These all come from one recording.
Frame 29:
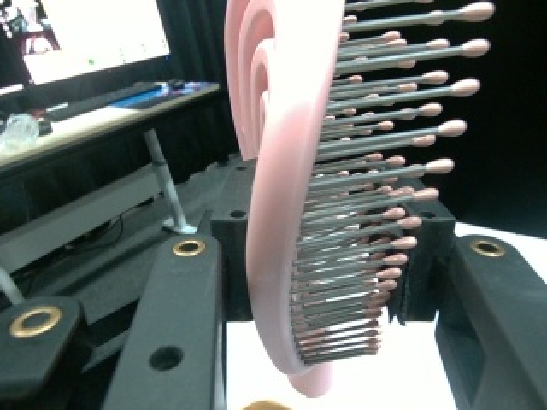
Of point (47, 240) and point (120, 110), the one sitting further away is point (47, 240).
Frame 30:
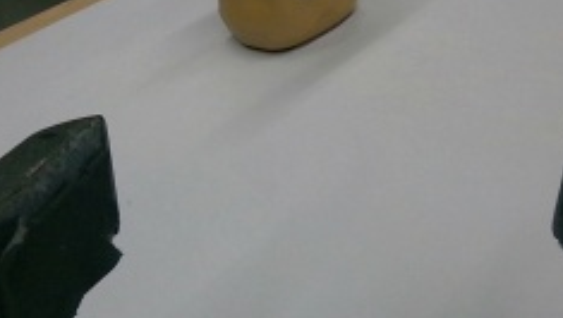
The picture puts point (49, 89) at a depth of 0.32 m.
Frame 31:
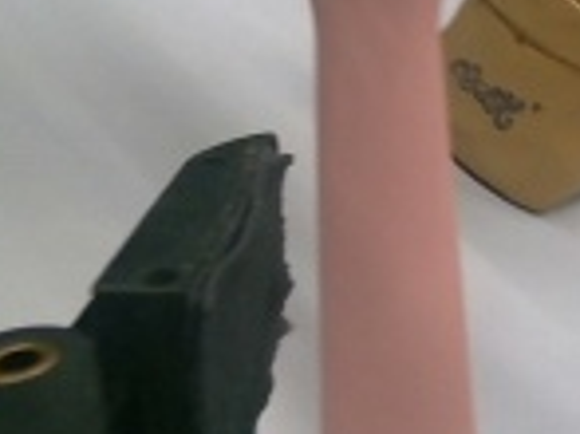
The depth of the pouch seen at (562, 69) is 0.26 m.
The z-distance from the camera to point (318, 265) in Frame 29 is 0.09 m.
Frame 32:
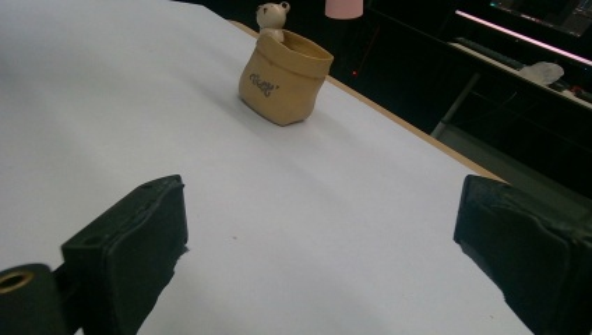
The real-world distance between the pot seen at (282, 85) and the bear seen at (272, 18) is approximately 0.06 m.
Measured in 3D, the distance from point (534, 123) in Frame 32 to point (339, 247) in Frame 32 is 1.69 m.
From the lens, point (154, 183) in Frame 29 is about 1.86 m away.
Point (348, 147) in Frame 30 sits 0.22 m from the camera.
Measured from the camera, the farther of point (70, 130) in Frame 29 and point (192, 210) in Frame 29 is point (192, 210) in Frame 29.
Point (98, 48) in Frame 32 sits 0.32 m from the camera.
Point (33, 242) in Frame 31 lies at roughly 0.23 m from the camera.
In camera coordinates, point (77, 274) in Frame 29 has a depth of 1.79 m.
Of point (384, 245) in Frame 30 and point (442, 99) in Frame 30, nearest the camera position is point (384, 245) in Frame 30.
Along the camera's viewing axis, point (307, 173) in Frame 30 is 0.22 m out.
